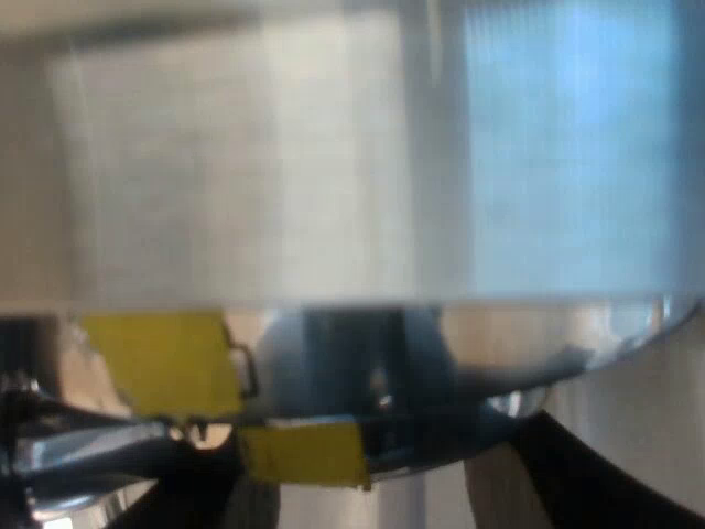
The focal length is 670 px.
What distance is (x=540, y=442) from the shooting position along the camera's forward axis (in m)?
0.09

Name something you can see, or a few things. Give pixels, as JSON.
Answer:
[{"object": "machine", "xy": [364, 408]}]

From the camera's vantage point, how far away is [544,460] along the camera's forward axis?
3.45 inches
